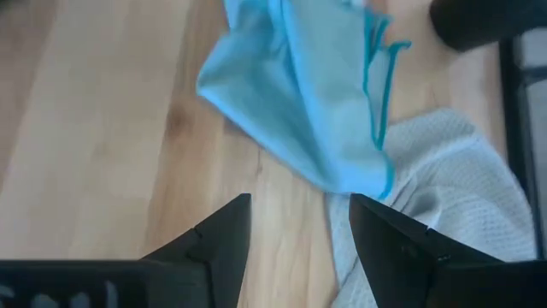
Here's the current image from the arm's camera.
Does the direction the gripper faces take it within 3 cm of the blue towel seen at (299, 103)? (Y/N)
Y
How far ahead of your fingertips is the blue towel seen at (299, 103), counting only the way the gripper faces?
Roughly 146 mm
